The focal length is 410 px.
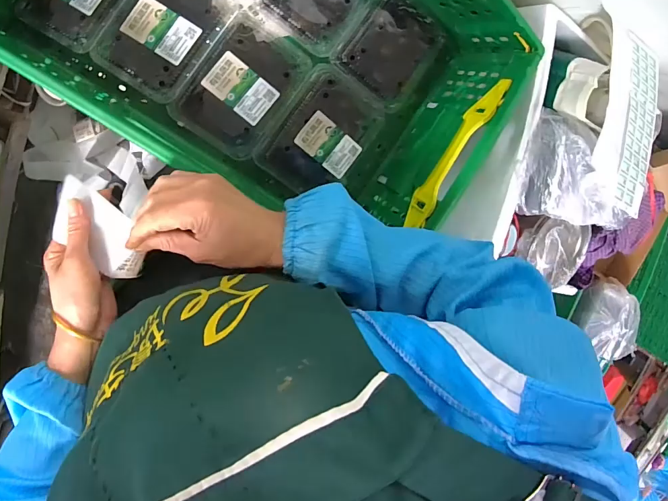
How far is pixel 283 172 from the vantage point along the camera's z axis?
21.93 inches

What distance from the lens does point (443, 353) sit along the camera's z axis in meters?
0.191

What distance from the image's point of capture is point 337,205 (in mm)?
347

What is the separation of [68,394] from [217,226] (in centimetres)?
19.7

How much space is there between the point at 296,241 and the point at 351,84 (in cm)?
31.4

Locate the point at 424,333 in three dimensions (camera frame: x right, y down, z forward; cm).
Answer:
(4.9, 4.4, 21.5)

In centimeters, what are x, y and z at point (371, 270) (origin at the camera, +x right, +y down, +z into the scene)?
(3.1, 1.6, 34.3)

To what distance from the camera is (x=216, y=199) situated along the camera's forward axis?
1.004 ft

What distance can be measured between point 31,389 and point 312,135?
0.449 m

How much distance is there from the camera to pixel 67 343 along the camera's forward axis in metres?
0.290

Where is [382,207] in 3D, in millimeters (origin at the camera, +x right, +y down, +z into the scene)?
(74, -63, 621)

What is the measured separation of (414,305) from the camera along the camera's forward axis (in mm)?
359

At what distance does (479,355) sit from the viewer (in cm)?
17.8

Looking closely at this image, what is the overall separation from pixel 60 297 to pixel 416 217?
41.1 centimetres

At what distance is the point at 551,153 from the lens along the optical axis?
495 millimetres

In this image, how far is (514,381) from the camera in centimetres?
14.8

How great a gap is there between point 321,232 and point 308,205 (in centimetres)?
3.3

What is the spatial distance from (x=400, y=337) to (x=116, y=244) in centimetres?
25.2
